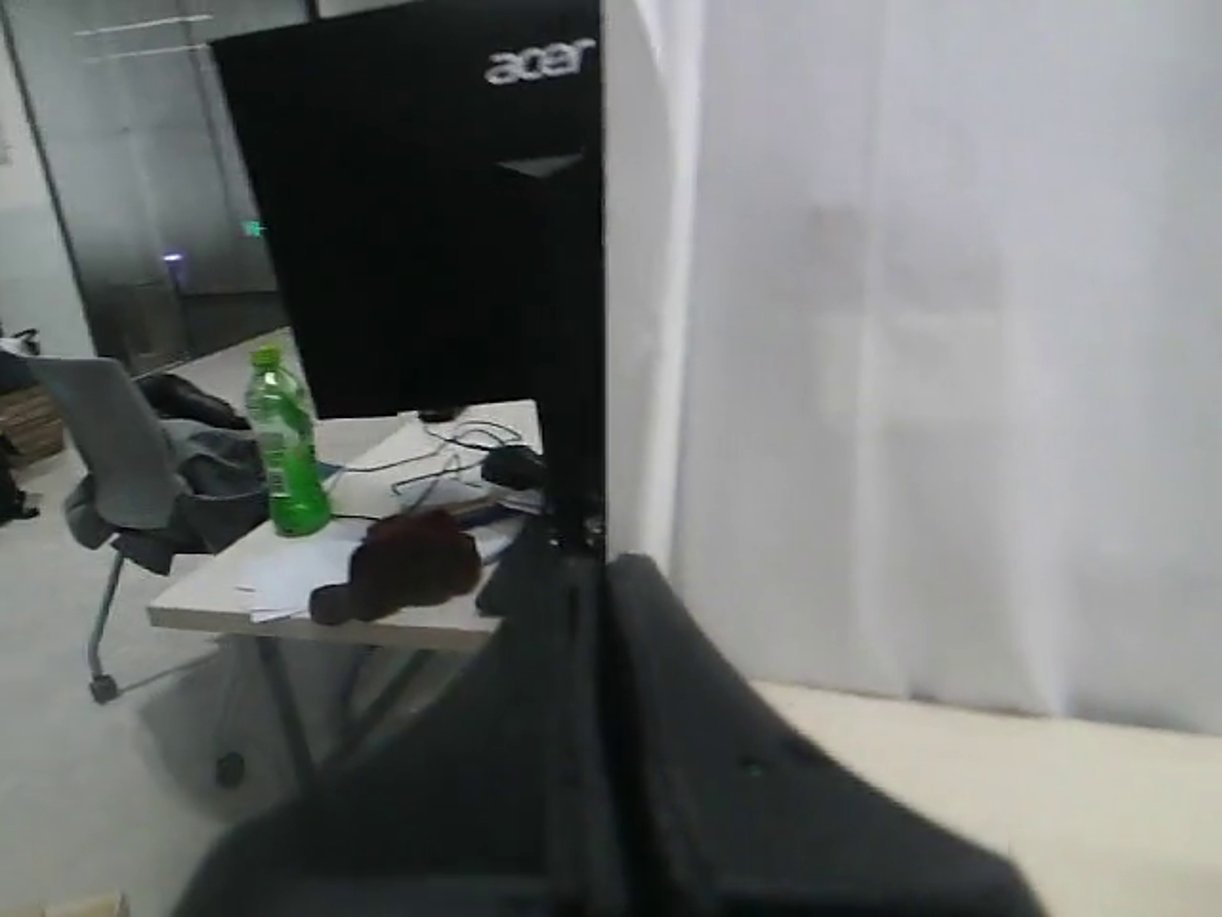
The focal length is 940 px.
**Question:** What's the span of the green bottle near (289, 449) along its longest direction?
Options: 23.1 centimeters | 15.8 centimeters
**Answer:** 23.1 centimeters

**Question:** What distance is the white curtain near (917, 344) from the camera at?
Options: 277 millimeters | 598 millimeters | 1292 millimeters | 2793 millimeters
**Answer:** 598 millimeters

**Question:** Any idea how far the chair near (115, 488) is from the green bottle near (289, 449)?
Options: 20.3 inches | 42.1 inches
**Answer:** 42.1 inches

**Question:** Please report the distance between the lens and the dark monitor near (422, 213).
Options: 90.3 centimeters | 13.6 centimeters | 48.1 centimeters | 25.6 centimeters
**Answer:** 90.3 centimeters

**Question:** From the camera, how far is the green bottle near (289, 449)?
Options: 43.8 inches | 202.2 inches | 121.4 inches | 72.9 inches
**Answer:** 43.8 inches

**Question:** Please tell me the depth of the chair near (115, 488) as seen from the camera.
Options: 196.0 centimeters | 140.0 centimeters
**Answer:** 196.0 centimeters

